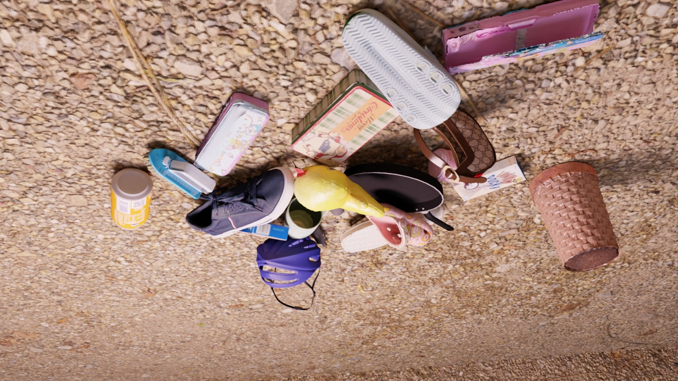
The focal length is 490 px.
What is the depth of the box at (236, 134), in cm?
91.6
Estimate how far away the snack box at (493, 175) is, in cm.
111.5
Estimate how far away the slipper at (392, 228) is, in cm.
123.5
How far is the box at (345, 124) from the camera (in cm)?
89.6
